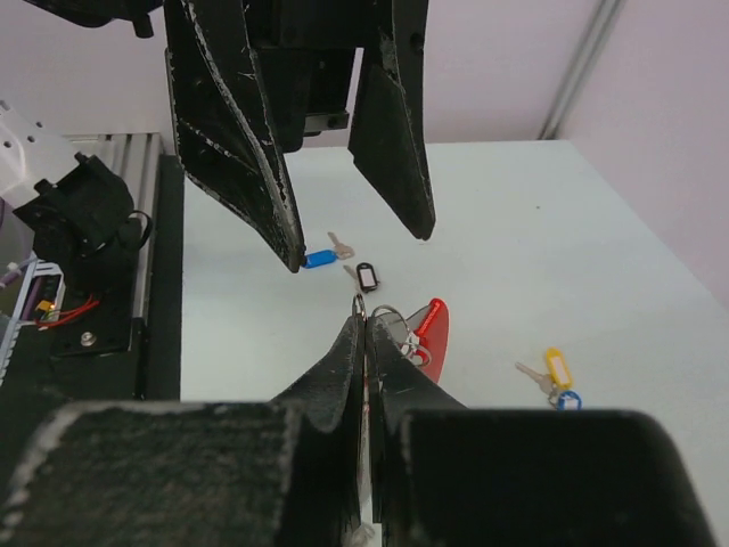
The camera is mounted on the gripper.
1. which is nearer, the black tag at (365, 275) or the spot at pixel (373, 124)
The spot at pixel (373, 124) is nearer.
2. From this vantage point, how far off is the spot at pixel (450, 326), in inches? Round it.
About 21 inches from the camera.
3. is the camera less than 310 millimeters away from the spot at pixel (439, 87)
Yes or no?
no
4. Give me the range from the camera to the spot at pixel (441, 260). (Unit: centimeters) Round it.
I'd estimate 60 centimeters.
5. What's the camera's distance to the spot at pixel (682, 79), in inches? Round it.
The camera is 24 inches from the spot at pixel (682, 79).
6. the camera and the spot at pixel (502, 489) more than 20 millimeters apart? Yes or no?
yes
